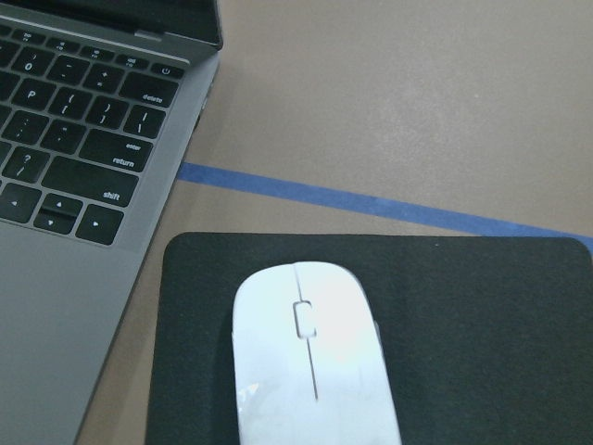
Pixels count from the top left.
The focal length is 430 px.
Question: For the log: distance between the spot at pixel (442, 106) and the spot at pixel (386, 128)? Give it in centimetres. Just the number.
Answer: 3.6

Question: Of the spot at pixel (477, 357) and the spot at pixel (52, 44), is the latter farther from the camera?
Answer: yes

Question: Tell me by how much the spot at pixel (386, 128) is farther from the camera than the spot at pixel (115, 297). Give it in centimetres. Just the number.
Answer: 4.7

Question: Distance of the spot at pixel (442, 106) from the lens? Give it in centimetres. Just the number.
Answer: 23.7

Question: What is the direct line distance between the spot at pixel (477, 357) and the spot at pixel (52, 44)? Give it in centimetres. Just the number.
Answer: 26.0

